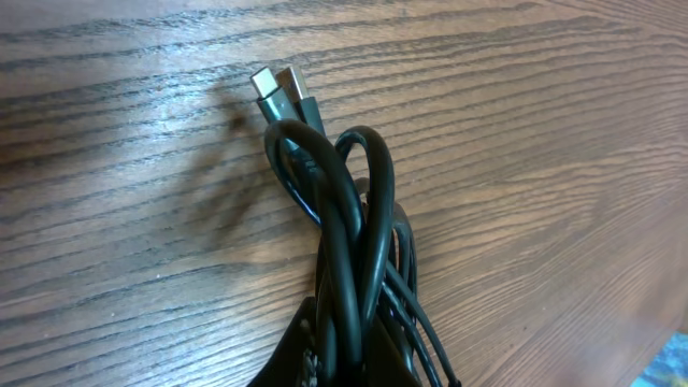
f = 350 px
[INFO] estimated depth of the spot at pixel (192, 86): 12.7 cm
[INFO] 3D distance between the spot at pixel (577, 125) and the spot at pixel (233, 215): 30.2 cm
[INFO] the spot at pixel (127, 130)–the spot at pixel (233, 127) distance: 3.6 cm
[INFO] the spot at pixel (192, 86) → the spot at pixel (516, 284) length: 28.7 cm
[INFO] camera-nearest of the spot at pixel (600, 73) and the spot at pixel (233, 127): the spot at pixel (233, 127)
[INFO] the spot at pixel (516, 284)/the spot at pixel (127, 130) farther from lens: the spot at pixel (516, 284)
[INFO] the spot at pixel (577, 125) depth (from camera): 30.2 cm
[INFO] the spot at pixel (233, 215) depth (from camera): 14.5 cm
